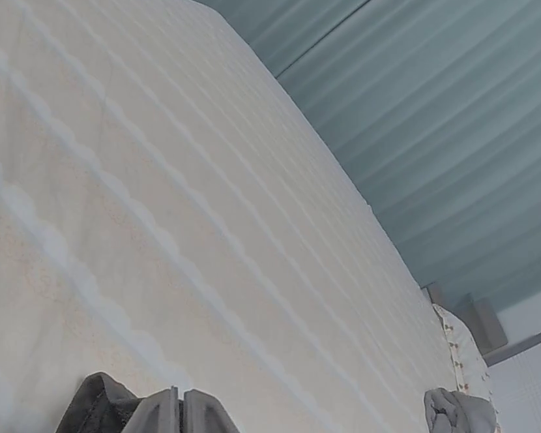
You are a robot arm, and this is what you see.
From the viewpoint, pixel column 64, row 358 is farther than pixel column 12, row 428 by approximately 3.7 centimeters.
The offset in depth of pixel column 291, row 9 relative to pixel column 162, row 214 is 105.4 centimeters.
The real-world distance between pixel column 443, row 126 and pixel column 291, row 9 is approximately 81.4 centimeters.
The distance between the lens and pixel column 443, row 126 is 144.4 centimeters.
